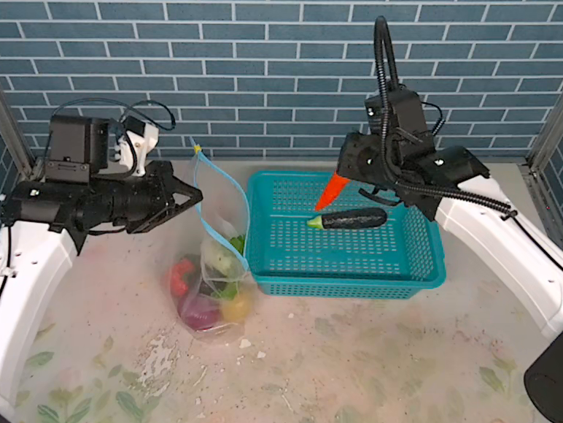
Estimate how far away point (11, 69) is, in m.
1.080
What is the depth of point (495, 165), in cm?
124.6
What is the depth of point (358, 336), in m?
0.961
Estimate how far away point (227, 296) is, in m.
0.847
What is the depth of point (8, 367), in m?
0.450
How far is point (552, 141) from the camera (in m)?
1.222
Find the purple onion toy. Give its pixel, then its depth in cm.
(200, 312), 91.8 cm
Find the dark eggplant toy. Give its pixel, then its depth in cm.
(331, 222), 108.4 cm
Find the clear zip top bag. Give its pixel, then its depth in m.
(219, 294), 0.838 m
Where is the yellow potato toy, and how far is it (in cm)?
(239, 305), 91.2 cm
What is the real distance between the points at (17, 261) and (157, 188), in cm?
20.9
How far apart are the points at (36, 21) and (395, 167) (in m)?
0.744
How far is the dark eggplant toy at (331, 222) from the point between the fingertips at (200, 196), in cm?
39.6
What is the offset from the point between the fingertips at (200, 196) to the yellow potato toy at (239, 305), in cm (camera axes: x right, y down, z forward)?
5.0, 18.2, 14.8
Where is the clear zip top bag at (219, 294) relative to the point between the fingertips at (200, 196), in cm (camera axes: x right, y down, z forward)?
2.1, 15.2, 7.4
